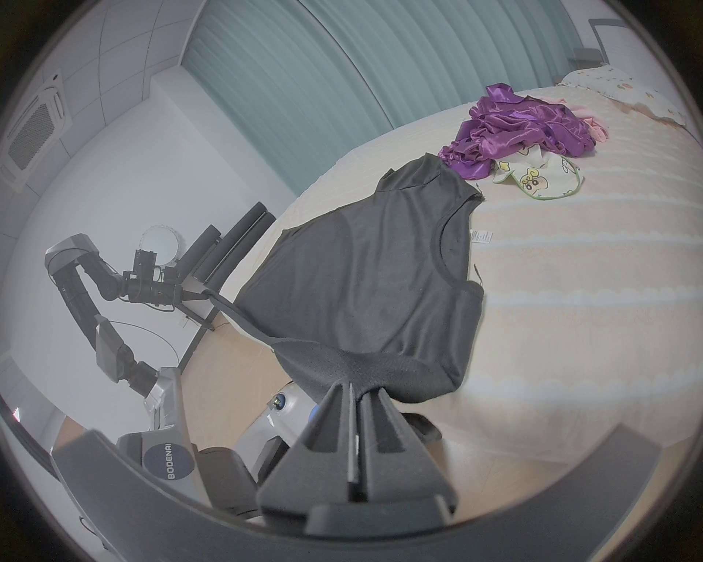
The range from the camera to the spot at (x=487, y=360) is 12.6 cm.
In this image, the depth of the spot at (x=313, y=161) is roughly 194.4 cm.
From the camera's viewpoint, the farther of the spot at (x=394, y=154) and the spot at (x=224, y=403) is the spot at (x=224, y=403).
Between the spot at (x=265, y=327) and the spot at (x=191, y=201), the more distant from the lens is the spot at (x=191, y=201).
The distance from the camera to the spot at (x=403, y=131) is 89.7 cm.
